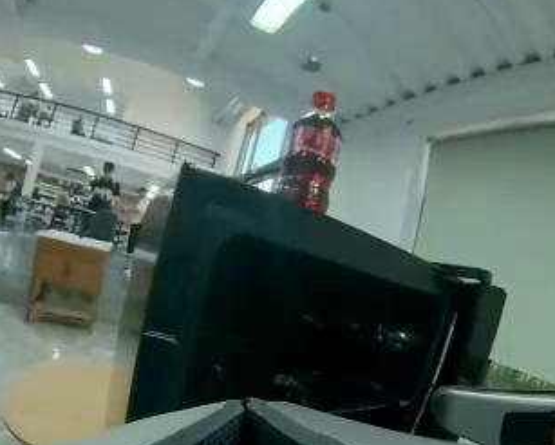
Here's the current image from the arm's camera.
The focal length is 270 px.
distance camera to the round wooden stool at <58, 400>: 0.51 metres
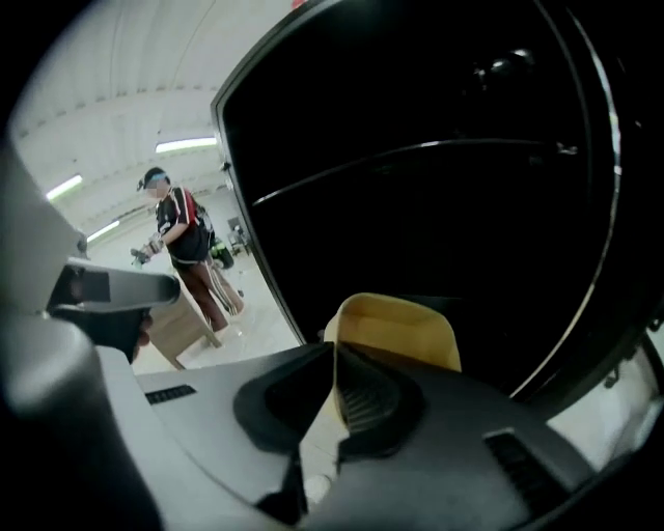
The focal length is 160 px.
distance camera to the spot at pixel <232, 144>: 0.15 metres
